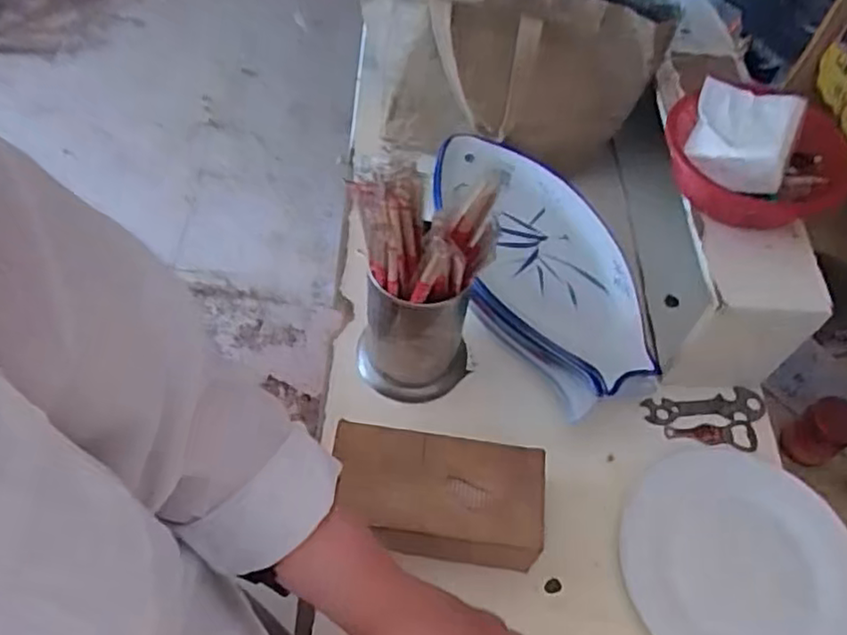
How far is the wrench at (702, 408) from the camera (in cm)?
72.7
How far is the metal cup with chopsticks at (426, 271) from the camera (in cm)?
64.1
